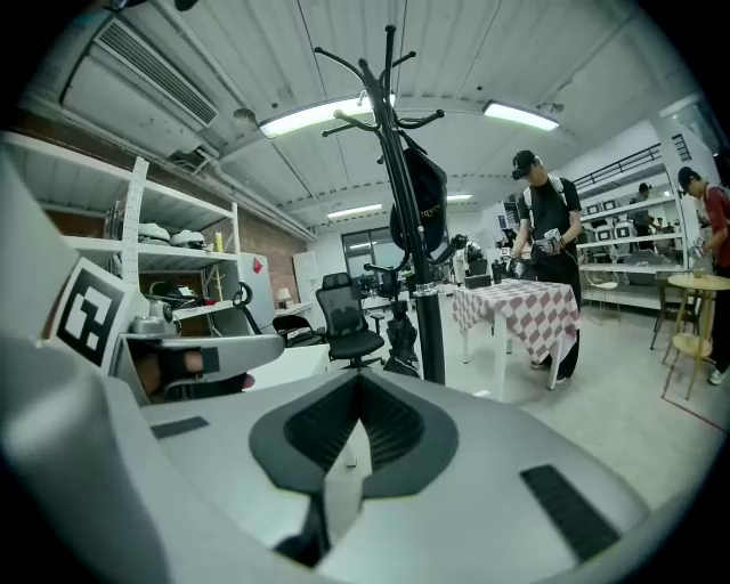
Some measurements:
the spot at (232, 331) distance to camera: 1.6 m.
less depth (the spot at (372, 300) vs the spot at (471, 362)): The spot at (471, 362).
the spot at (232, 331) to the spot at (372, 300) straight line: 3.7 m.
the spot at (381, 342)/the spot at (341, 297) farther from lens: The spot at (341, 297).
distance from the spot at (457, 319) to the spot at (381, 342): 0.8 m.
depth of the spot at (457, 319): 1.5 m.
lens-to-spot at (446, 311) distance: 3.5 m.
